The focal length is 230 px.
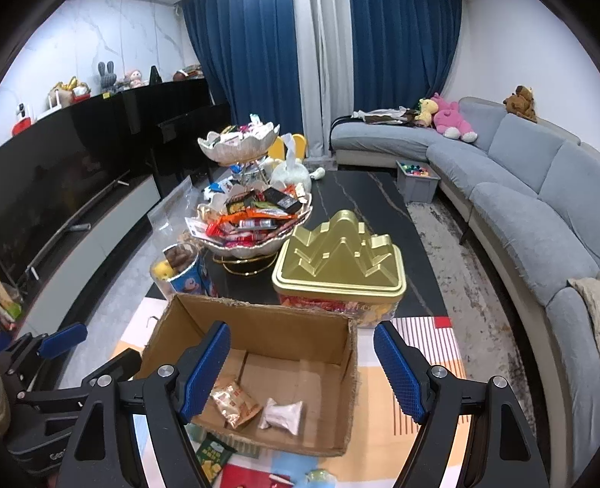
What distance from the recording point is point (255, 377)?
1.039 ft

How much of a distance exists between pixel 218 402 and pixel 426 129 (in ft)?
7.430

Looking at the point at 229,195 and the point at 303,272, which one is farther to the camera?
the point at 229,195

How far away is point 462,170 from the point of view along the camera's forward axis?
1024 millimetres

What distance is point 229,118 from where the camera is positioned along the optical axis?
2232mm

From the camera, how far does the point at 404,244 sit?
0.553 metres

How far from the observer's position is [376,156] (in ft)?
5.351

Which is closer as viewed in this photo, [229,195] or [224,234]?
[224,234]

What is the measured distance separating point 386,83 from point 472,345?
7.810ft

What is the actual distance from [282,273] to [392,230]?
381 millimetres

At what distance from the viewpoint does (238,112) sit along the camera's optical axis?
7.097 feet

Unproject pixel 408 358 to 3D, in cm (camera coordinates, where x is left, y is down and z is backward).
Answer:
(-4.6, 4.7, -8.2)

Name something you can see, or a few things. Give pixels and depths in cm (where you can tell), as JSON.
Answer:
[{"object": "white cheese-ball packet", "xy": [282, 413], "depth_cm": 24.5}, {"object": "open cardboard box", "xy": [283, 332], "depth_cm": 27.8}, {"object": "green packet", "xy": [213, 456]}]

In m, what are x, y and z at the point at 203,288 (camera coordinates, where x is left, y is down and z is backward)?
(0.165, 0.074, -0.371)

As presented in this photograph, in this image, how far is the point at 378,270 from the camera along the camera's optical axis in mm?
317

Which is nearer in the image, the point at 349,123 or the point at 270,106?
the point at 349,123

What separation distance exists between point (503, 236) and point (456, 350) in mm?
670

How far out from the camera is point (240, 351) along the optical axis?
34.6 centimetres
